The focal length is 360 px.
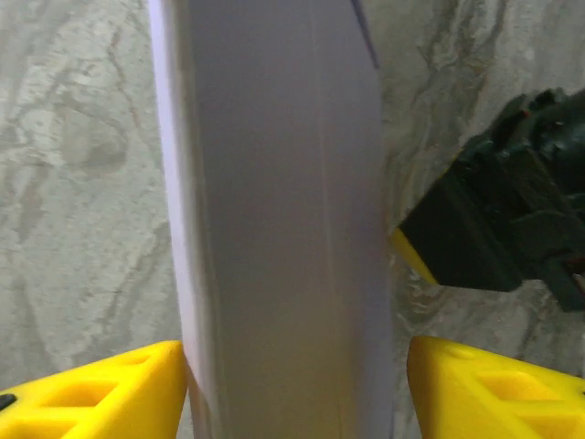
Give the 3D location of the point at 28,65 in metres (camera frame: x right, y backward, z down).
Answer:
(-0.118, -0.157, -0.069)

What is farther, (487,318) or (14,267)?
(487,318)

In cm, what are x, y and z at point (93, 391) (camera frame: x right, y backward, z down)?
(-4.1, -7.3, 3.5)

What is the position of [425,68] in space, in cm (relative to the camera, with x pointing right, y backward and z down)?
(9.1, -24.6, -10.5)

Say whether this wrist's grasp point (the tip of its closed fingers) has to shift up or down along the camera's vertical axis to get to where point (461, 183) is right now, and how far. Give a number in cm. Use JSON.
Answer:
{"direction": "up", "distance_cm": 5.1}

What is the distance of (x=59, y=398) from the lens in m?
0.067

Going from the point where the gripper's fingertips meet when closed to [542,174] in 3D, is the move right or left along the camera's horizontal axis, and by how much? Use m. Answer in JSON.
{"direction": "right", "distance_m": 0.076}

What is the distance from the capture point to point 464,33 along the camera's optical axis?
25.9 cm

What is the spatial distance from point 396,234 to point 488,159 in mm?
57

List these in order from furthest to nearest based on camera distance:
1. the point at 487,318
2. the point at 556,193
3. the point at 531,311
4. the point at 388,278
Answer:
the point at 531,311 → the point at 487,318 → the point at 388,278 → the point at 556,193

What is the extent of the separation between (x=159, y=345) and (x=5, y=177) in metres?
0.128

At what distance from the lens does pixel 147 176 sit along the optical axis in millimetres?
179

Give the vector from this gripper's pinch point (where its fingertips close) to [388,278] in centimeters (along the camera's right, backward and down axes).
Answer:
(6.3, -14.8, 0.4)

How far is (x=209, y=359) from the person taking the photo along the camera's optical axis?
0.239 ft

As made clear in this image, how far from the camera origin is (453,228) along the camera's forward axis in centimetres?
15.5

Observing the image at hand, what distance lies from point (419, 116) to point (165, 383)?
8.99 inches

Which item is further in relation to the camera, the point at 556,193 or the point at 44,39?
the point at 44,39

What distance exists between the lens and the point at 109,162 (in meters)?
0.172

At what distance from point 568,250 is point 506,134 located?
0.174 ft

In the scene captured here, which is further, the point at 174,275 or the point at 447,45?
the point at 447,45

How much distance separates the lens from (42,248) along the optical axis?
16.3 centimetres

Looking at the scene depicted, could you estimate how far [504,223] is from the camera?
144 millimetres

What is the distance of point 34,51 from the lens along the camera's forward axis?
0.158m

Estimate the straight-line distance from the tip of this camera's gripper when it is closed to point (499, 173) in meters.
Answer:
0.105

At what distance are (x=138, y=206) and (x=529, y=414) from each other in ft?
0.562

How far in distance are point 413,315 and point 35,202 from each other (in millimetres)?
234

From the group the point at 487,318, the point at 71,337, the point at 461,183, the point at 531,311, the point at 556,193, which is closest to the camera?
the point at 556,193
